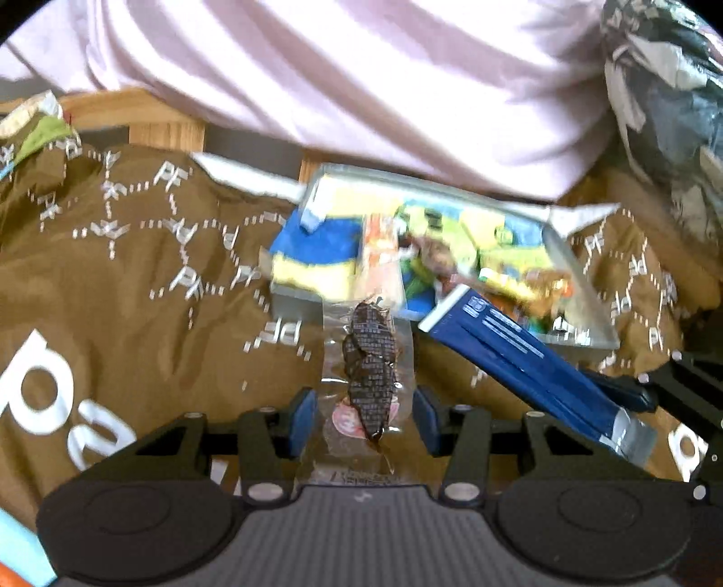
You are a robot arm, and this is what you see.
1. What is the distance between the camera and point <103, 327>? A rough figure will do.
Its depth is about 18 cm.
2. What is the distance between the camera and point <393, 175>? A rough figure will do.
Its depth is about 44 cm.
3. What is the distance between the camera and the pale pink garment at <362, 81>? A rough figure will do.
Its depth is about 33 cm.
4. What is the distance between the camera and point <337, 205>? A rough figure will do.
Its depth is about 40 cm.
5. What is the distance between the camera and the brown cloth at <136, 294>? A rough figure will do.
Its depth is about 21 cm.
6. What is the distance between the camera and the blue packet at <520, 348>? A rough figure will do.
Its depth is about 18 cm.
